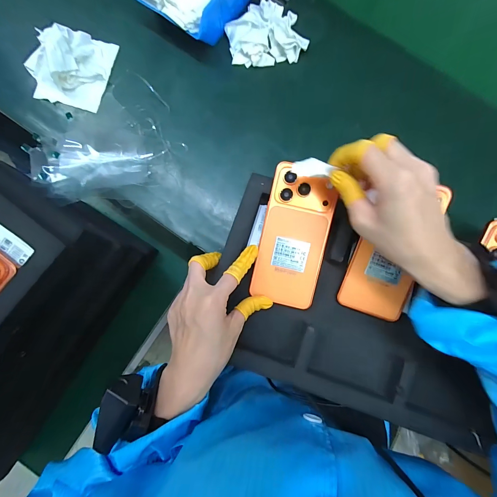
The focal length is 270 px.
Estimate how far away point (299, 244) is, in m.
0.311
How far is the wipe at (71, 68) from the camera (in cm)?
36.1
